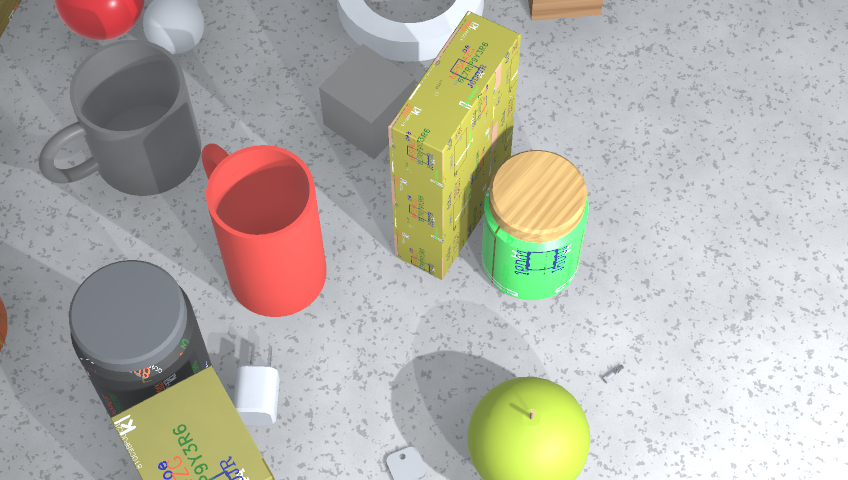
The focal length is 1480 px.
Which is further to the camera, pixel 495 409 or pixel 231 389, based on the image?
pixel 231 389

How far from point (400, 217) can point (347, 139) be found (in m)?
0.118

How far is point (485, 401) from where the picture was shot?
2.923 ft

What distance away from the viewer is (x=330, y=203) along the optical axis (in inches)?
40.15

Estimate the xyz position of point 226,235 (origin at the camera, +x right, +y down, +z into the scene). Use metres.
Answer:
(-0.119, -0.003, 0.893)

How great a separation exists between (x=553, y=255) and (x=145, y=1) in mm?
389

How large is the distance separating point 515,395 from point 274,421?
161mm

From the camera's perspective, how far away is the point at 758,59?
1.074 m

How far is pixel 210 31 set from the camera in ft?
3.574

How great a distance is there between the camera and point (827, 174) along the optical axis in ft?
3.371

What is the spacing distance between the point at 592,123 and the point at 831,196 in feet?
0.566

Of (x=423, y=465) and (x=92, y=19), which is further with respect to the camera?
(x=92, y=19)

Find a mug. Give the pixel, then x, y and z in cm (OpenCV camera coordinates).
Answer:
(129, 102), at (-20.9, -9.7, 104.6)

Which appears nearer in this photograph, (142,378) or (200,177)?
(142,378)

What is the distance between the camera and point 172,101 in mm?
1042

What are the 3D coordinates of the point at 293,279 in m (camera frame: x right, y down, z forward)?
(-0.083, 0.025, 0.939)

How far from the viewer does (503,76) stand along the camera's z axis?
89.3cm

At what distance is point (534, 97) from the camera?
106.0 cm
